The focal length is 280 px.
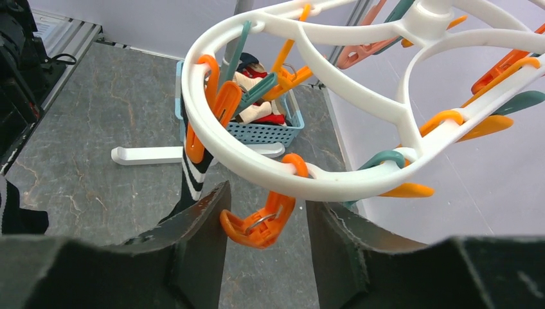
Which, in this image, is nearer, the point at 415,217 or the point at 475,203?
the point at 475,203

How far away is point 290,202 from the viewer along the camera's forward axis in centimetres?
12.0

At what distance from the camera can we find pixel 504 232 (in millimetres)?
391

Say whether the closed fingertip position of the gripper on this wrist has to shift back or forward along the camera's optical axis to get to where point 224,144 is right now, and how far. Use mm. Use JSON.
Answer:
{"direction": "back", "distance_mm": 35}

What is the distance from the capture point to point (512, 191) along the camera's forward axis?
39.1 centimetres

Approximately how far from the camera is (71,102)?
0.611m

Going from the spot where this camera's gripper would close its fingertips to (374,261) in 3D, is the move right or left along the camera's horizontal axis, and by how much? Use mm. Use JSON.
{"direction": "right", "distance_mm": 21}

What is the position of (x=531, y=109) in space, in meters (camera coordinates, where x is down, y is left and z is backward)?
(-0.064, -0.364, -0.385)

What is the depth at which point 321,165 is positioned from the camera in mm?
722

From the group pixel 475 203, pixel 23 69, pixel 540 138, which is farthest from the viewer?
pixel 23 69

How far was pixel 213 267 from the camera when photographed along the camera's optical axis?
3.99 inches

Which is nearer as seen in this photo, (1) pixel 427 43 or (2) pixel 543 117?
(1) pixel 427 43

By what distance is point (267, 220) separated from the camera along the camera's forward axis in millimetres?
131

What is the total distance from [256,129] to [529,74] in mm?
518

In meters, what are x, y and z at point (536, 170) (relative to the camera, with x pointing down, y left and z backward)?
(0.021, -0.355, -0.369)

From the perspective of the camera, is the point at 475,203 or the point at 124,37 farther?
the point at 124,37

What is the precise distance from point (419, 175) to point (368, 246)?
0.555 m

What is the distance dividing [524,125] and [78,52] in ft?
3.091

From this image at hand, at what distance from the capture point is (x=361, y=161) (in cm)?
72.4

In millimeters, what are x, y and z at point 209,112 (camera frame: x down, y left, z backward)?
(-19, 28, -127)

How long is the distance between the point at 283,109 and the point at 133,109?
372 mm

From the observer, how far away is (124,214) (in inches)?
19.49

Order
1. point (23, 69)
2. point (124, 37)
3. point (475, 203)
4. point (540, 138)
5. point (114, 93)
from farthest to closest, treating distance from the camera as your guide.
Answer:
point (124, 37), point (114, 93), point (23, 69), point (475, 203), point (540, 138)

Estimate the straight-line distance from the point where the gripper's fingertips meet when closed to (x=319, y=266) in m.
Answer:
0.052

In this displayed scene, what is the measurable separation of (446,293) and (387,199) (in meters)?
0.636

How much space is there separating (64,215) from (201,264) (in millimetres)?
504

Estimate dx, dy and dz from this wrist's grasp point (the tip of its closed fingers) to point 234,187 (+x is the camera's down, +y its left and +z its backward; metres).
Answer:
(0.051, 0.078, -0.451)
